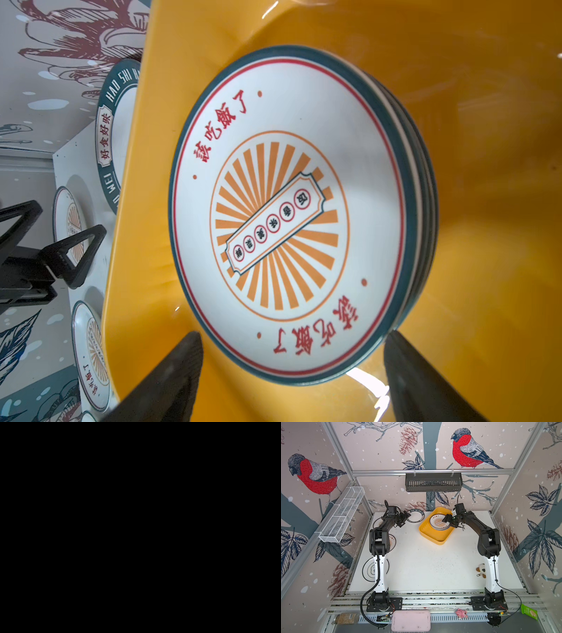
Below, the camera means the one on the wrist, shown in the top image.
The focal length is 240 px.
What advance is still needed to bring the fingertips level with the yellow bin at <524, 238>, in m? About 0.029 m.
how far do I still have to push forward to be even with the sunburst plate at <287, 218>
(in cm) It's 6.3 cm.
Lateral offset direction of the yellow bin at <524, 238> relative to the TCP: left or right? Right, as far as I can tell.
